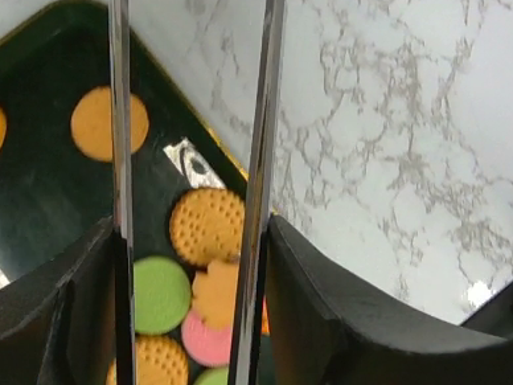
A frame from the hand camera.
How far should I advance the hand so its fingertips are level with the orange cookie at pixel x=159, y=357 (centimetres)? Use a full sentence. In the gripper's forward direction, the gap from the tips to the orange cookie at pixel x=159, y=357 measures 2.4 cm.
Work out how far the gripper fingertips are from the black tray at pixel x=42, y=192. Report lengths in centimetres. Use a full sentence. The black tray at pixel x=42, y=192 is located 16.8 cm from the end effector's fingertips.
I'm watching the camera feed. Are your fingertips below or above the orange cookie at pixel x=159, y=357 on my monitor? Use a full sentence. In the image, the fingertips are above the orange cookie at pixel x=159, y=357.
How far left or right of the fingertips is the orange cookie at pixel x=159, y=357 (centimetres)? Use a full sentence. To line the gripper up with the orange cookie at pixel x=159, y=357, it needs to move 1.9 cm left.
